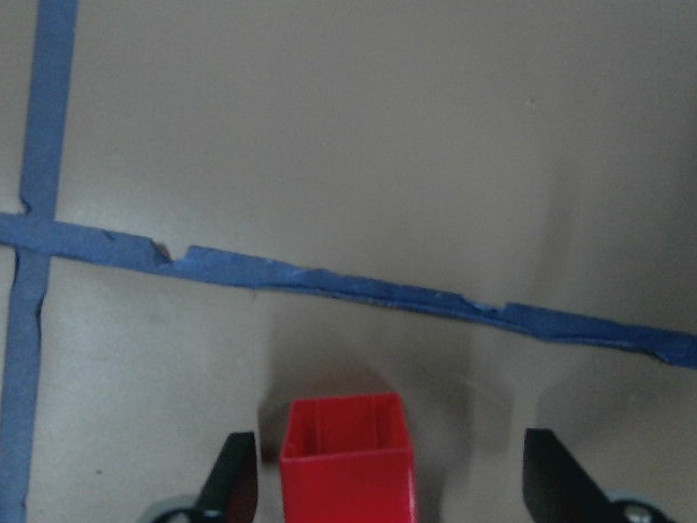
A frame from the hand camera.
- Depth reading at the point at (538, 11) (inches)?
- The depth is 5.4 inches.
- Where along the depth axis is the point at (388, 510), counting from the camera (inches)?
- Roughly 4.8 inches.
- Find a red block. Give the pixel, then the depth in inches. Don't guess: give n/a if it isn't shown.
- (349, 458), 4.8 inches
